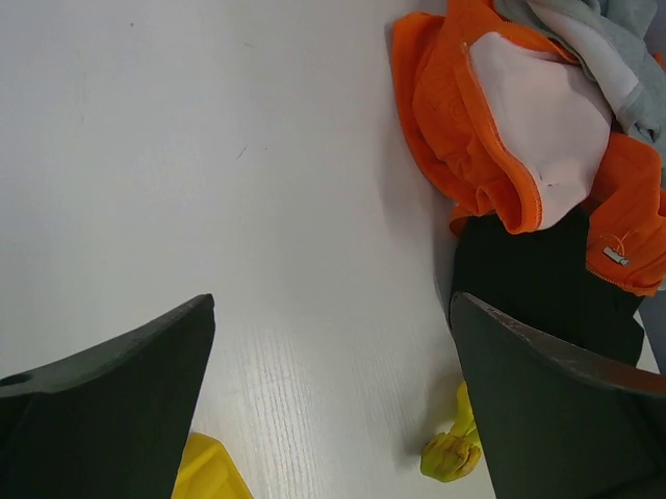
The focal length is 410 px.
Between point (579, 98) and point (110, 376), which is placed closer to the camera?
point (110, 376)

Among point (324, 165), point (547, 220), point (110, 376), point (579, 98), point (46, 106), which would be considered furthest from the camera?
point (579, 98)

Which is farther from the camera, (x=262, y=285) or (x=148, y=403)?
(x=262, y=285)

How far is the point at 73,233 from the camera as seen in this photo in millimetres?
275

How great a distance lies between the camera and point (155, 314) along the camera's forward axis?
29.1cm

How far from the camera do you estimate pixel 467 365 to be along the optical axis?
130 millimetres

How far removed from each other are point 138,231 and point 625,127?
500 millimetres

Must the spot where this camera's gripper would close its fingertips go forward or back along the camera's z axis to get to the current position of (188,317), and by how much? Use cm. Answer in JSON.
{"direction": "back", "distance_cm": 2.7}

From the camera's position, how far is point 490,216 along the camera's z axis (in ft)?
1.443

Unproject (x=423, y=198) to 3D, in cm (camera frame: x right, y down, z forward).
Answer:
(10.2, -6.4, 47.8)

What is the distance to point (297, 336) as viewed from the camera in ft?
1.135

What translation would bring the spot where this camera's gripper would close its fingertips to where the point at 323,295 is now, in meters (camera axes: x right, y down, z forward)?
(-0.010, 0.021, 0.220)

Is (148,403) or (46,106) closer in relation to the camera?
(148,403)

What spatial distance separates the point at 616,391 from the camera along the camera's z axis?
0.061 m

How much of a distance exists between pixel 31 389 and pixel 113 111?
30.4 centimetres

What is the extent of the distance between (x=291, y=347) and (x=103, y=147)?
0.698 feet

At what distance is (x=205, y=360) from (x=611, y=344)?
1.753 ft

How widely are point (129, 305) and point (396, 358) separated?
0.243 metres

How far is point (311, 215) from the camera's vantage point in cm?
38.5

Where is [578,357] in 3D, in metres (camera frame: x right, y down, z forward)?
(0.051, 0.022, 0.086)

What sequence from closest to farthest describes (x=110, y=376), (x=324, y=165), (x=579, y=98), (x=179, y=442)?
(x=110, y=376)
(x=179, y=442)
(x=324, y=165)
(x=579, y=98)

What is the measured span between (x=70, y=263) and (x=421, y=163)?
14.58 inches

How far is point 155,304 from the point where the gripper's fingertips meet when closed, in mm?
193

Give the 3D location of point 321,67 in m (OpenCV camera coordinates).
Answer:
(-0.017, -0.205, 0.445)

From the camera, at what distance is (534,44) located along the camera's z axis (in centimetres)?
45.2

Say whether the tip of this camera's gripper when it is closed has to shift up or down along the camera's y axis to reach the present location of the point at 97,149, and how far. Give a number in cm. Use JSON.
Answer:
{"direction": "up", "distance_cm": 9.4}

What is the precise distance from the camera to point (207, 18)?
1.255 feet
